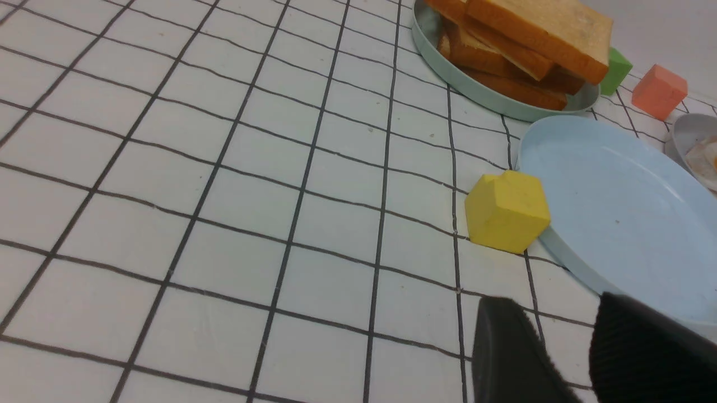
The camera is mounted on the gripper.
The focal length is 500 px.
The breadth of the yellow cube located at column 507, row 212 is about 2 in.
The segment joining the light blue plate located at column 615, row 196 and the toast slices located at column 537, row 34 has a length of 5 in.
